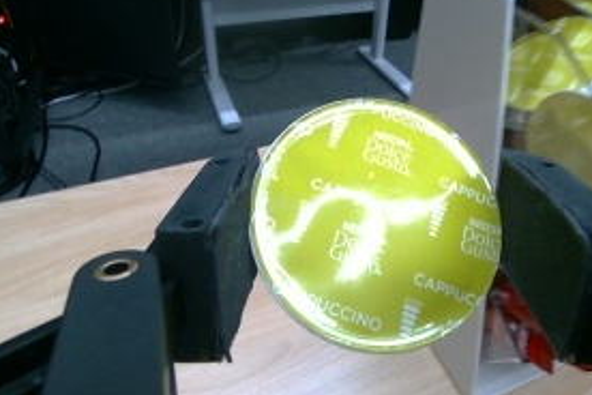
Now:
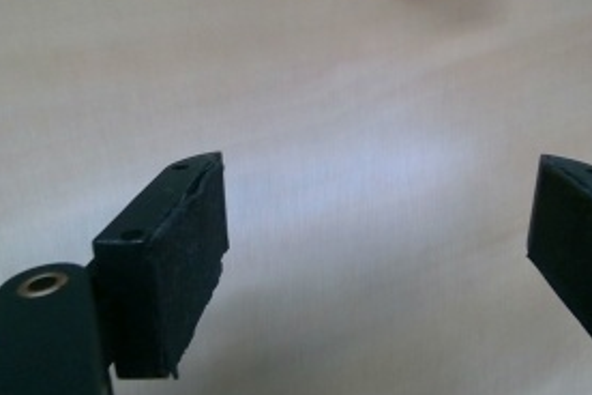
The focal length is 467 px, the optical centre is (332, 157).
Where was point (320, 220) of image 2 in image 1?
out of view
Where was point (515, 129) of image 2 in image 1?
out of view
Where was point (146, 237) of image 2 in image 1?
on the gripper
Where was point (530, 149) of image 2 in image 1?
out of view
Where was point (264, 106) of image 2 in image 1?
out of view
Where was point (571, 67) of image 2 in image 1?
out of view
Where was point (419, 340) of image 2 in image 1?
out of view
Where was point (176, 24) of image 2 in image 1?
out of view
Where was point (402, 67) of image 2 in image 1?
out of view
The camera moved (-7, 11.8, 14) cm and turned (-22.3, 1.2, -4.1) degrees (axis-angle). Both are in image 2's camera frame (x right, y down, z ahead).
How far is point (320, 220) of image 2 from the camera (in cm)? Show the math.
Match in image 1: out of view, so can't triangulate
Depth by eye ≈ 13.7 cm
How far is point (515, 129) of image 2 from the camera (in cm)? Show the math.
Match in image 1: out of view, so can't triangulate
Depth by eye ≈ 16.1 cm
